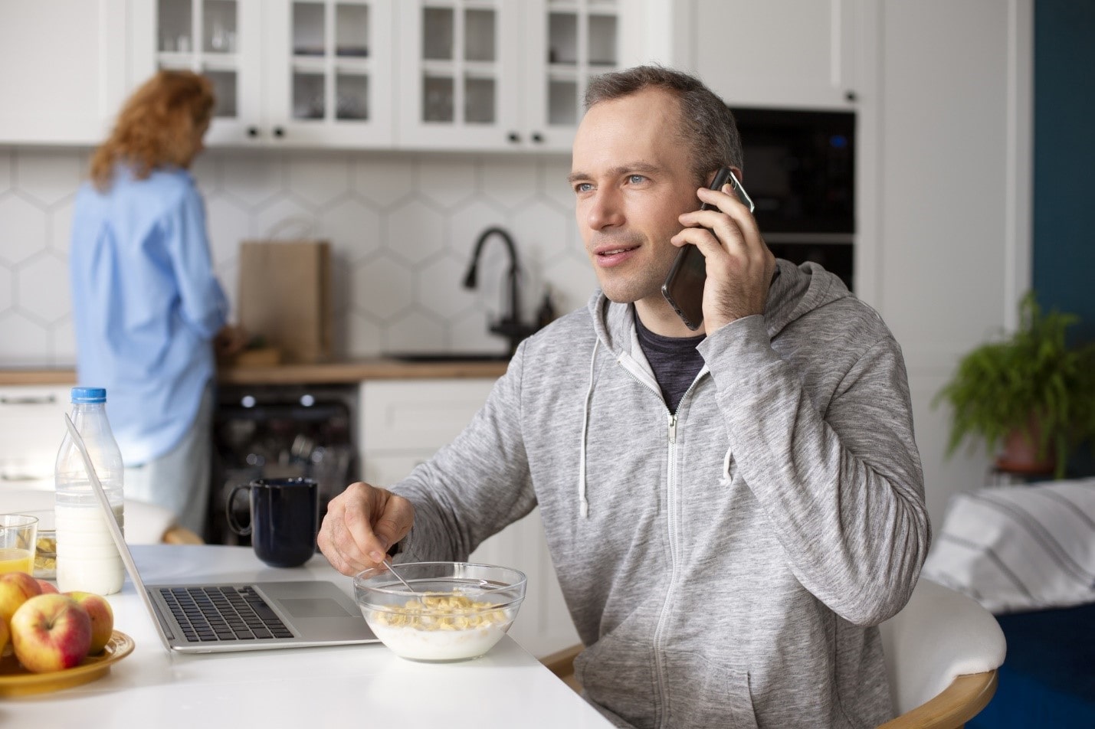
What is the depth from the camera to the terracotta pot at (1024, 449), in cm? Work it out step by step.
Edge pixels: (995, 461), (1054, 461)
Real size across the view ≈ 18.3 cm
Apparent size = 1054 − 995 = 59 px
Focal length ≈ 1100 px
Depth = focal length × real size ÷ apparent size = 1100 × 18.3 ÷ 59 = 341.2 cm
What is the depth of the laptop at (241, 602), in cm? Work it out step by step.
Edge pixels: (73, 444), (375, 635)
Real size across the view ≈ 37.1 cm
Apparent size = √((375 − 73)² + (635 − 444)²) = 357 px
Depth = focal length × real size ÷ apparent size = 1100 × 37.1 ÷ 357 = 114.3 cm
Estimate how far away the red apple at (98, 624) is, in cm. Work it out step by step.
Edge pixels: (72, 591), (99, 654)
Real size across the view ≈ 6.1 cm
Apparent size = √((99 − 72)² + (654 − 591)²) = 69 px
Depth = focal length × real size ÷ apparent size = 1100 × 6.1 ÷ 69 = 97.2 cm
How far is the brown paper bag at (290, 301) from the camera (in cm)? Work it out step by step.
Edge pixels: (287, 241), (288, 361)
Real size across the view ≈ 37.9 cm
Apparent size = √((288 − 287)² + (361 − 241)²) = 120 px
Depth = focal length × real size ÷ apparent size = 1100 × 37.9 ÷ 120 = 347.4 cm
